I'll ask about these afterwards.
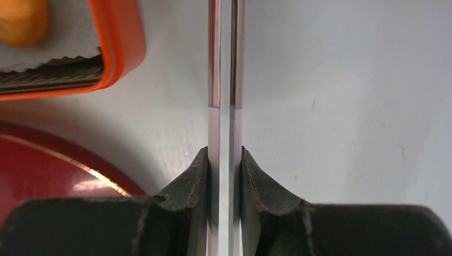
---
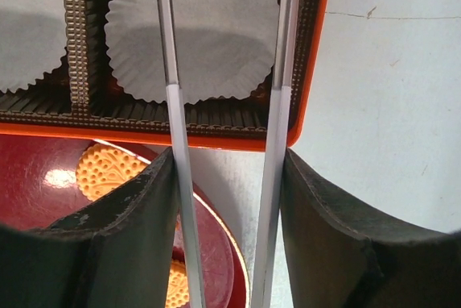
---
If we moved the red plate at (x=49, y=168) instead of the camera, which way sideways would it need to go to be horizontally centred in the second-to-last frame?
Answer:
right
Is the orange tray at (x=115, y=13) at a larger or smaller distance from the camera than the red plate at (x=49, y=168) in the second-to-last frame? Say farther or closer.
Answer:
closer
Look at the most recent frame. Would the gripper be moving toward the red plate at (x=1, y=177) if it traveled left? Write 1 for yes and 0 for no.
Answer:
1
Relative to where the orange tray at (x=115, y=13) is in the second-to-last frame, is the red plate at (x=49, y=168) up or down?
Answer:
down
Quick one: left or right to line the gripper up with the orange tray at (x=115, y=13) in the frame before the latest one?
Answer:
left
